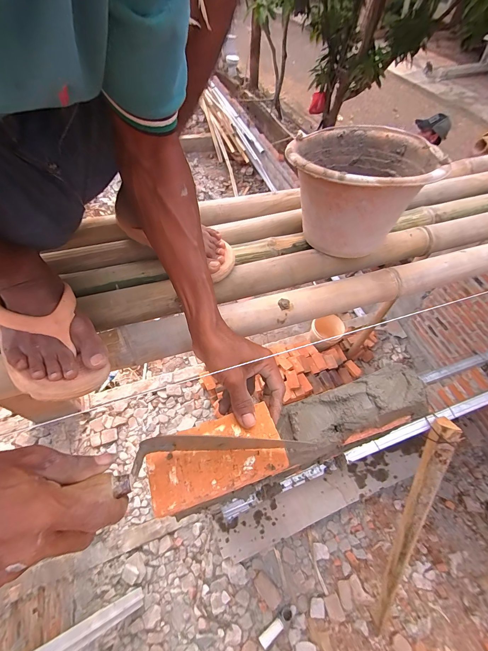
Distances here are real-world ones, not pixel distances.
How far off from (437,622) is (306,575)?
811 millimetres

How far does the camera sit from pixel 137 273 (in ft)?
1.661

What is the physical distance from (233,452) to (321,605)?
217.1 cm

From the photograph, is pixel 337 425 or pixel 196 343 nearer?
pixel 196 343

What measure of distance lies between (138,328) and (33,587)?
5.792ft

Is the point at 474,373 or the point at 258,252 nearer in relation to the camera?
the point at 258,252

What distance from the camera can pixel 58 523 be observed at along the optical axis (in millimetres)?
205

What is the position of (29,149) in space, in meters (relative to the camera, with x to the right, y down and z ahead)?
(-0.242, -0.199, 0.318)

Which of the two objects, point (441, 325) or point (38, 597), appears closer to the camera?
point (38, 597)

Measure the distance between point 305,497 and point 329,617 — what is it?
2.067 ft

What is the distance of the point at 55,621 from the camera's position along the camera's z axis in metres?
1.458

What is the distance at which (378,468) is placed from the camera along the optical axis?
2.150m

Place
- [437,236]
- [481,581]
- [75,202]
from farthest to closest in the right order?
1. [481,581]
2. [437,236]
3. [75,202]

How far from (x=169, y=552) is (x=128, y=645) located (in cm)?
44.8

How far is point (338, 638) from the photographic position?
1.660 metres

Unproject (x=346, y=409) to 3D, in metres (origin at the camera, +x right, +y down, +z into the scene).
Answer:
(0.149, 0.122, 0.407)

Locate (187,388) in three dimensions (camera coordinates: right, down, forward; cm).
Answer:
(-49.0, 54.9, 243.9)

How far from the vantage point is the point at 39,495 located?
0.203m

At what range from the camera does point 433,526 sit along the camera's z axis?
6.565 feet

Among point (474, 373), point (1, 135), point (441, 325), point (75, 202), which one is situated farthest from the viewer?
point (441, 325)

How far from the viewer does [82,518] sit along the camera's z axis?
0.215 metres

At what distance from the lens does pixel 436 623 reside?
5.631 ft

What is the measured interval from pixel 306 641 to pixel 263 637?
9.90 inches
